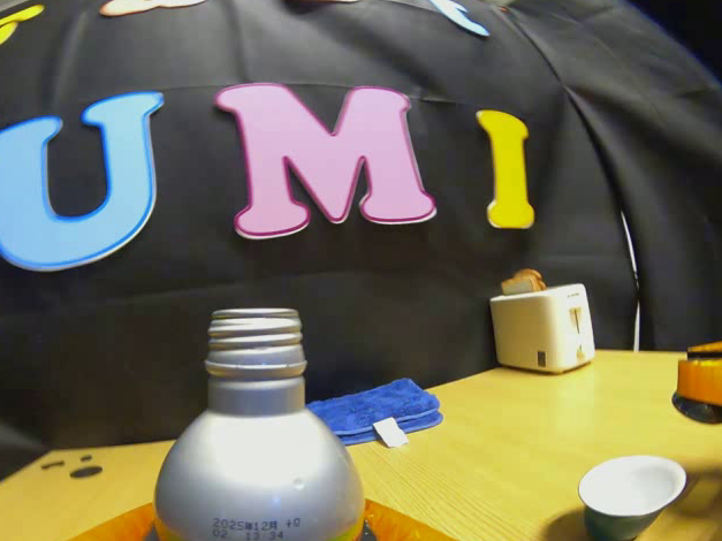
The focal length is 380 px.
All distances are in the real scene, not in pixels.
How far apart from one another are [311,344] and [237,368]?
1.682 feet

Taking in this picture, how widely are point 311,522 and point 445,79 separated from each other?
36.17 inches

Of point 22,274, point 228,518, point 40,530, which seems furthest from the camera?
point 22,274

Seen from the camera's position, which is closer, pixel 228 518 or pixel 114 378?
pixel 228 518

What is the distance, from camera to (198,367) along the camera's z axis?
503 millimetres

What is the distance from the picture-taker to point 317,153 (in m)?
0.599

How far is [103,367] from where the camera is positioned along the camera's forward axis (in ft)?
1.434

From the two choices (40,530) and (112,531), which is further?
(40,530)

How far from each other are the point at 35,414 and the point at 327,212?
62.8 cm

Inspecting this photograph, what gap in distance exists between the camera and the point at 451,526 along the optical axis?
226 millimetres

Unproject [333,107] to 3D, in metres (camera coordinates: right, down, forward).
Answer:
(-0.030, -0.344, 0.625)

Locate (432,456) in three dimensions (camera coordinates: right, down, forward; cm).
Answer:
(9.9, 24.1, 38.3)

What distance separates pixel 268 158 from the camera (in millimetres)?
565

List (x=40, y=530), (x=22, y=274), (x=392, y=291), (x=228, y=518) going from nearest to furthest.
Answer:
(x=228, y=518) → (x=40, y=530) → (x=22, y=274) → (x=392, y=291)

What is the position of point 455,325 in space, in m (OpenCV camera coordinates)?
(0.190, 0.114, 0.707)

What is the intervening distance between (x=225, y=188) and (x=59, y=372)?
0.427 metres

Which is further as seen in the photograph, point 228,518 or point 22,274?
point 22,274

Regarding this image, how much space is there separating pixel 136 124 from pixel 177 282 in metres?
0.313

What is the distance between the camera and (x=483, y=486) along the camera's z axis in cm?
28.8

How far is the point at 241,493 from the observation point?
0.225 feet

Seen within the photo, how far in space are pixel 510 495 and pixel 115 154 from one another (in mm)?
709

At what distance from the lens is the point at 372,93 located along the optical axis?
0.662 m

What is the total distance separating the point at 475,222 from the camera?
2.412 feet
